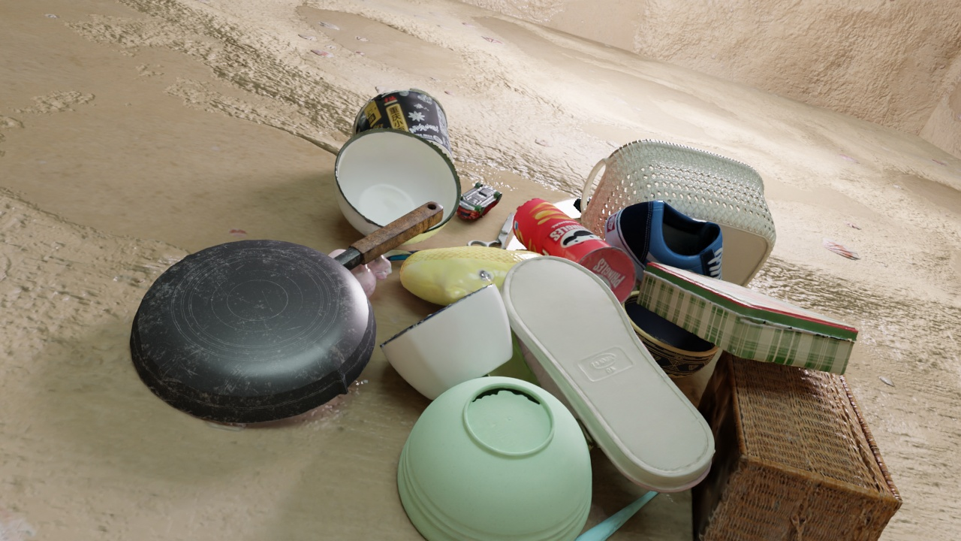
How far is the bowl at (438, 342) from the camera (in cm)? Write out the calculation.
Opposite edges: (397, 372), (507, 314)
True size parallel to the image plane ≈ 11.0 cm
Apparent size = √((507 - 397)² + (372 - 314)²) = 124 px
Focal length ≈ 690 px
Depth = focal length × true size / apparent size = 690 × 11.0 / 124 = 61.2 cm
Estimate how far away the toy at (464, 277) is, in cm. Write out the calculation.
Opposite edges: (400, 267), (540, 254)
True size parallel to the image plane ≈ 15.0 cm
Apparent size = √((540 - 400)² + (267 - 254)²) = 141 px
Depth = focal length × true size / apparent size = 690 × 15.0 / 141 = 73.4 cm
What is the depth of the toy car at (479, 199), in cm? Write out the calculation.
Opposite edges: (460, 217), (493, 188)
True size parallel to the image plane ≈ 6.3 cm
Apparent size = √((493 - 460)² + (217 - 188)²) = 44 px
Depth = focal length × true size / apparent size = 690 × 6.3 / 44 = 98.8 cm
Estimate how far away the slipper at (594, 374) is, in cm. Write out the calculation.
Opposite edges: (521, 261), (685, 489)
True size parallel to the image plane ≈ 24.7 cm
Apparent size = √((685 - 521)² + (489 - 261)²) = 281 px
Depth = focal length × true size / apparent size = 690 × 24.7 / 281 = 60.7 cm
